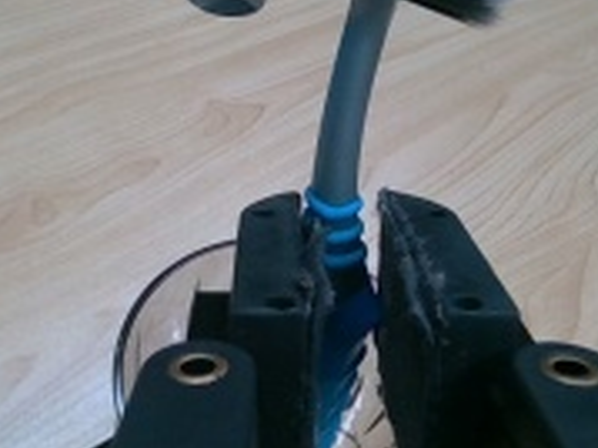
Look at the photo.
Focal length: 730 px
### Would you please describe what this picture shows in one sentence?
Two black gripper jaws are positioned around a grey and blue handle-like object that stands in a clear round container on a light wood-grain surface.

### In the actual world, the point near (349,148) is how far from point (299,255)?
roughly 0.023 m

### The point near (349,148) — depth?
It's roughly 0.107 m from the lens.

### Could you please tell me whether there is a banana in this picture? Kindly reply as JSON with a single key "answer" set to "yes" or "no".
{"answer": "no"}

### Is point (516,436) farther from the camera than point (345,91)?
Nope

### How much distance separates the camera from point (248,21)?
I'd estimate 0.410 m.

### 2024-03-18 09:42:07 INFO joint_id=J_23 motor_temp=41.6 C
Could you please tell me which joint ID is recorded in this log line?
The joint ID recorded in the log line is J_23.

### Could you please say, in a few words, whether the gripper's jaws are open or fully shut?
Slightly open

